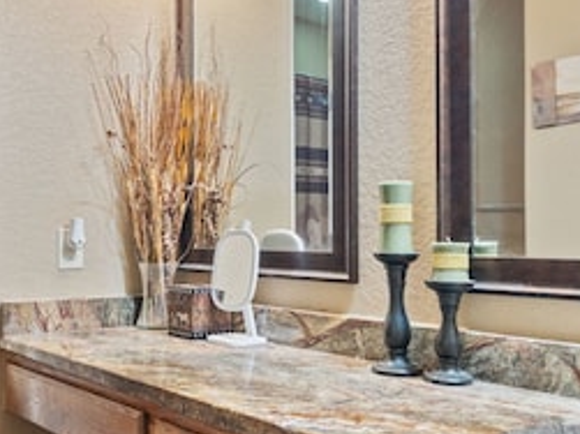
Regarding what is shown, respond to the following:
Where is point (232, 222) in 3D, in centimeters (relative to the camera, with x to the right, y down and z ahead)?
(-17, 2, 205)

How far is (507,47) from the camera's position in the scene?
1.37 metres

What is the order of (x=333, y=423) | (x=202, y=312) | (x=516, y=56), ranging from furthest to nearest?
1. (x=202, y=312)
2. (x=516, y=56)
3. (x=333, y=423)

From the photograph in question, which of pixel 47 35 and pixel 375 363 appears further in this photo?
pixel 47 35

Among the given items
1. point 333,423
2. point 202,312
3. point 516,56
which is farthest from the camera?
point 202,312

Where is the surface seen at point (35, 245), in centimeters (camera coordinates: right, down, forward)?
(-72, 8, 195)

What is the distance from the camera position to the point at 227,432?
1084 mm

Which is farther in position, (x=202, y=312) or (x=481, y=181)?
(x=202, y=312)

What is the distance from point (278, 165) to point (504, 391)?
35.0 inches

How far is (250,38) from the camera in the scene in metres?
1.99

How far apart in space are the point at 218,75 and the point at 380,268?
0.84 metres

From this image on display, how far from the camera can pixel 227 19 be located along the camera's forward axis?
6.78 ft

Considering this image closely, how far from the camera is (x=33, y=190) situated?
1.95m

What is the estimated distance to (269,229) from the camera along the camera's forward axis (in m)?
1.92

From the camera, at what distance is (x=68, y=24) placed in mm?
2036

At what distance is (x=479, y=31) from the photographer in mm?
1408

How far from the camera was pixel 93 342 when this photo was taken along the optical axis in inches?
69.5

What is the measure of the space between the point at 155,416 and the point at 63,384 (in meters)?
0.42

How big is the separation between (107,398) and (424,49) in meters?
0.97

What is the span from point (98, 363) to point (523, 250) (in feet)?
2.88

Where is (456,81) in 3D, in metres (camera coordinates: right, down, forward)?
(0.33, -0.27, 1.43)

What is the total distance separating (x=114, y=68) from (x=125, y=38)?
109mm

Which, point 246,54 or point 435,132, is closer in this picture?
point 435,132
